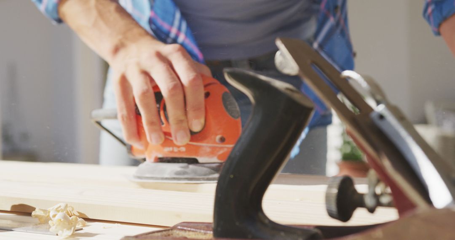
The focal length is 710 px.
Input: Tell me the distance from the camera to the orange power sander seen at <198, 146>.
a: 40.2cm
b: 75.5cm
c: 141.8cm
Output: b
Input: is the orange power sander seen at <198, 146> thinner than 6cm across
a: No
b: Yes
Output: a
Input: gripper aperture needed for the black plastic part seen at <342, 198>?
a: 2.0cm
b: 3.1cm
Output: b
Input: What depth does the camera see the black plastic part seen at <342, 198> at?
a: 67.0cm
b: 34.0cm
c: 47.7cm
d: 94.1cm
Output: c
